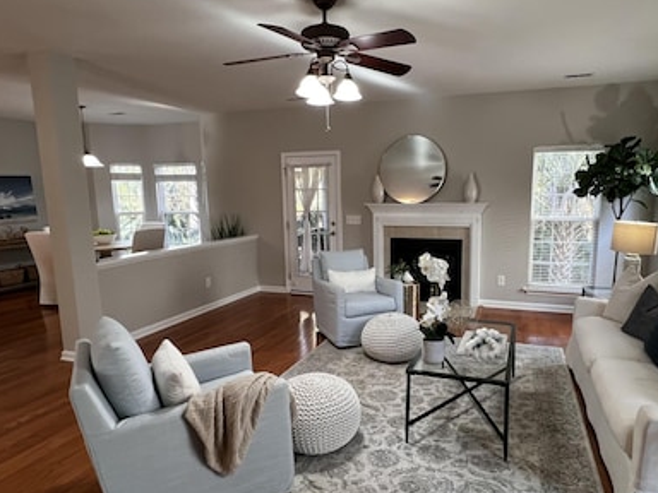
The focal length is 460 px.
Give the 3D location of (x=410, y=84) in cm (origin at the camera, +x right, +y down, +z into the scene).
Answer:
(92, -174, 495)

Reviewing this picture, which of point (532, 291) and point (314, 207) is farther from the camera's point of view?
point (314, 207)

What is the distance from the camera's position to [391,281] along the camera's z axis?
451 centimetres

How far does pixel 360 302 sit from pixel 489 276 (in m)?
2.11

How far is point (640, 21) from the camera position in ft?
9.59

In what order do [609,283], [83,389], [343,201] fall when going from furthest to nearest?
[343,201], [609,283], [83,389]

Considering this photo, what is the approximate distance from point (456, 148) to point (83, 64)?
391 cm

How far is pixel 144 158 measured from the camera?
344 inches

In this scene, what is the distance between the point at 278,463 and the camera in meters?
2.18

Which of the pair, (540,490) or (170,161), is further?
(170,161)

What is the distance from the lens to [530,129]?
513 cm

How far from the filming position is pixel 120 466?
1919 mm

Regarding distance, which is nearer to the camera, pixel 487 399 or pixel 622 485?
pixel 622 485

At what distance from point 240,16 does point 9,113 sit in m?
5.95

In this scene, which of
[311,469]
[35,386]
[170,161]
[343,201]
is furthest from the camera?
[170,161]

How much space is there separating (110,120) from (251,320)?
4.85m

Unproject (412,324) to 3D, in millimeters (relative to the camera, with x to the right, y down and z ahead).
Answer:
(735, 676, 3827)

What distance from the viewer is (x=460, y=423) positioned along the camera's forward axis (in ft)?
9.19

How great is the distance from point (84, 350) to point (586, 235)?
504 centimetres

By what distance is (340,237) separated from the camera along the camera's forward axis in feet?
20.7

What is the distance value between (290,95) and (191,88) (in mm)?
1087

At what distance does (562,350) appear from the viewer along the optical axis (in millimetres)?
4008

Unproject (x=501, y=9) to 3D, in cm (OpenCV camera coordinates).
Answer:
(109, -147, 279)
